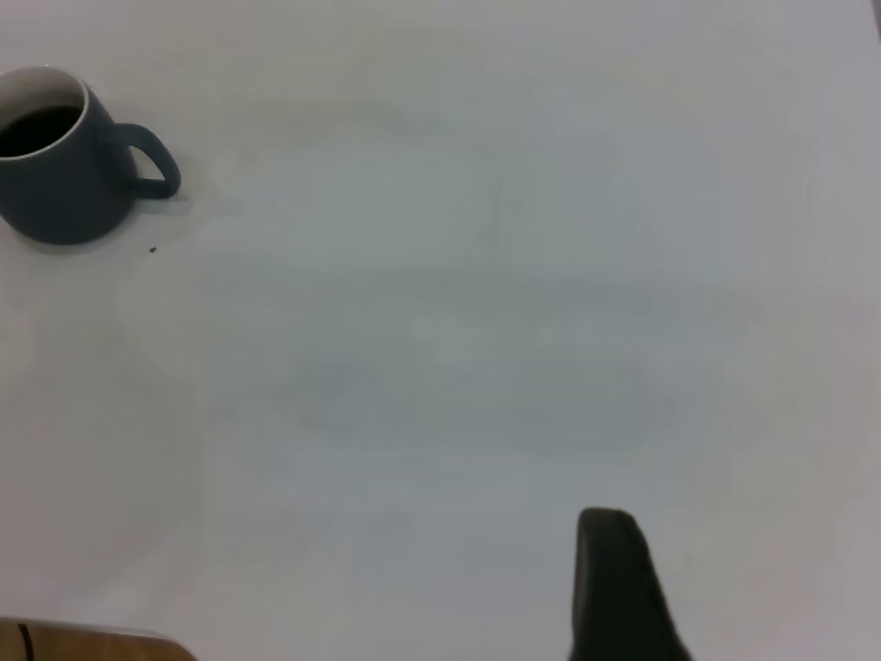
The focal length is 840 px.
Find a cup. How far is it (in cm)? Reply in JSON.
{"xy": [57, 172], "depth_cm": 51.0}
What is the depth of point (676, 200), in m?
0.595
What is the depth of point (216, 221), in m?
0.583
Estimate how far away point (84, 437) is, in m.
0.501
